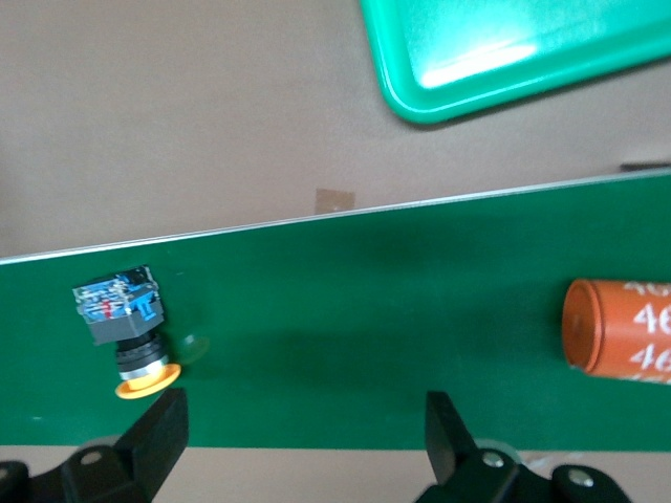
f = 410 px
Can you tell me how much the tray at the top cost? I can't tell what the tray cost from a photo.
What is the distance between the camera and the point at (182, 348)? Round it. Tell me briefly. Looks like 27 cm.
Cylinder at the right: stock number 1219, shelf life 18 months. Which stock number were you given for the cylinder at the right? The cylinder's stock number is 1219.
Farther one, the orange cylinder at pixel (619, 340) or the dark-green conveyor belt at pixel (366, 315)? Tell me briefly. The dark-green conveyor belt is farther.
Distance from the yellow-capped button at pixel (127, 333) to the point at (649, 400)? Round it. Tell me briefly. approx 30 cm
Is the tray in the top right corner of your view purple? No, that tray is green.
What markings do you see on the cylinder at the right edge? It has white printed characters, including the digits 4 and 6.
